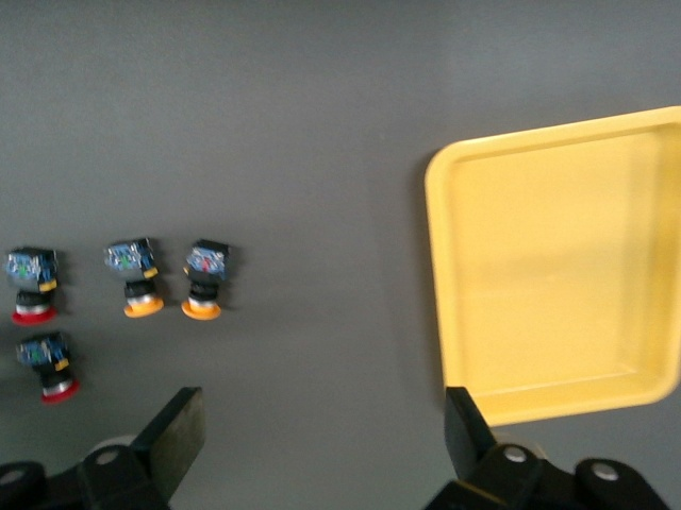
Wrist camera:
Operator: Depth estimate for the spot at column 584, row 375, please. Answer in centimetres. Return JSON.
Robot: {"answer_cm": 49.7}
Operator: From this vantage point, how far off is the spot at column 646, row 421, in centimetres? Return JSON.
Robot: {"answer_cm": 52.2}
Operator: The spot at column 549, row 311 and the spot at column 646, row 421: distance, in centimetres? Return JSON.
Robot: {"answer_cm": 22.0}
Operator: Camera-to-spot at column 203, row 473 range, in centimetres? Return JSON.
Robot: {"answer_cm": 54.9}
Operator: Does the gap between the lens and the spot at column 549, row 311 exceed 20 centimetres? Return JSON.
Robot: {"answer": true}
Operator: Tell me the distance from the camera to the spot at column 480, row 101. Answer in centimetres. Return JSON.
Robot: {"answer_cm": 39.3}
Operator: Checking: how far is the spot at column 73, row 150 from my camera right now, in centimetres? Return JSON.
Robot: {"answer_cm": 40.9}
